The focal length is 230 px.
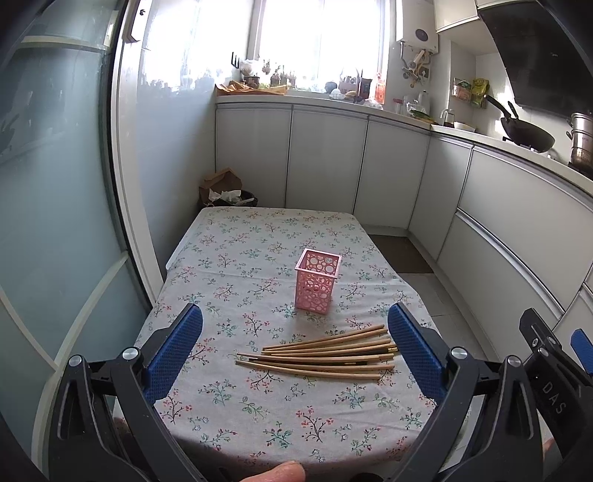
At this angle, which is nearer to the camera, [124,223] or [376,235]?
[124,223]

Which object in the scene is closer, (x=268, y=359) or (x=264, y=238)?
(x=268, y=359)

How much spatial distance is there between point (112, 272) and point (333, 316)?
1.338 ft

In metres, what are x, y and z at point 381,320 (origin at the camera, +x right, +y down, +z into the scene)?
(0.168, 0.152, 0.413)

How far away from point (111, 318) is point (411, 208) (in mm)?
1431

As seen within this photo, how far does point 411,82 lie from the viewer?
1.24 m

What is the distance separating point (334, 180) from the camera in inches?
45.55

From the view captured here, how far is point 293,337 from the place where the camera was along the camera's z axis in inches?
14.57

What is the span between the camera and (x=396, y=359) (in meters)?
0.33

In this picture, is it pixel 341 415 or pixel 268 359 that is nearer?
pixel 341 415

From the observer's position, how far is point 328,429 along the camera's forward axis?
0.23 m

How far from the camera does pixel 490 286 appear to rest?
0.61m

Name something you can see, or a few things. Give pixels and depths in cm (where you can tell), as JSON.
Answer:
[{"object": "wok", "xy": [526, 135]}, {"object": "table", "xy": [230, 267], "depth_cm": 52.1}, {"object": "holder", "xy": [318, 284], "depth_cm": 39.2}, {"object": "counter", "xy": [493, 143]}, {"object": "chopsticks", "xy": [326, 356], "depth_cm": 34.2}]

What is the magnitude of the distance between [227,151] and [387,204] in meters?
0.93

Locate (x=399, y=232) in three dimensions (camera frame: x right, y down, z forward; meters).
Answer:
(0.645, -0.068, 1.336)

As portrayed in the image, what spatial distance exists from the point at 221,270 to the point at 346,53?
176.3 cm

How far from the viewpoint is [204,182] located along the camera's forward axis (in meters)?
0.91

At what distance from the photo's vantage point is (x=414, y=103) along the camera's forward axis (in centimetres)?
120.1
